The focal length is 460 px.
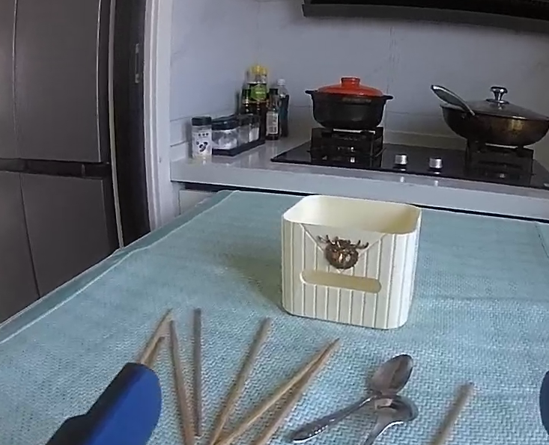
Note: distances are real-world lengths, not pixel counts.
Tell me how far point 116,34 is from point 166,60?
0.524 ft

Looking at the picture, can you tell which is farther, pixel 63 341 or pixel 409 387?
pixel 63 341

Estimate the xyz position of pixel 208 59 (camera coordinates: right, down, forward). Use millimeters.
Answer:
(-209, -486, 1316)

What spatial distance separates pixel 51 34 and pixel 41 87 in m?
0.166

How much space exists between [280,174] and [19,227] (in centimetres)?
99.8

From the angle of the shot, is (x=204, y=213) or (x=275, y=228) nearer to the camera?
(x=275, y=228)

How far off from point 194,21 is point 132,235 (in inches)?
24.26

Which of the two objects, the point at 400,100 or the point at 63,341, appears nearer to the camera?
the point at 63,341

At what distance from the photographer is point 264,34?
159.0cm

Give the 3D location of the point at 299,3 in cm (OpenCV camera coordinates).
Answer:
(6.6, -78.4, 151.6)

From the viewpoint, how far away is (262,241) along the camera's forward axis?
827 mm

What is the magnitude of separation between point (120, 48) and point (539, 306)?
1091 millimetres

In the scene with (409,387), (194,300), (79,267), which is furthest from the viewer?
(79,267)

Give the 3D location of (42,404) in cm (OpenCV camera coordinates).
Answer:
(-24.5, 18.1, 40.3)

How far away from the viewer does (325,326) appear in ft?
1.810

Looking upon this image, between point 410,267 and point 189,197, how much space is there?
813 millimetres

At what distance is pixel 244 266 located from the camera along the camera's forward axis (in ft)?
2.380

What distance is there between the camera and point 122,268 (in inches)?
28.01

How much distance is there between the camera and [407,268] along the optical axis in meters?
0.519

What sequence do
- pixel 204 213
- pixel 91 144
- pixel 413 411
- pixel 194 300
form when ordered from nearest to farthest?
pixel 413 411
pixel 194 300
pixel 204 213
pixel 91 144

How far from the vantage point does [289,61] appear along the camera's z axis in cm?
158.8

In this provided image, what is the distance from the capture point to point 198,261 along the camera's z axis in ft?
2.456

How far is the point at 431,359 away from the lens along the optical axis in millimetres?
474
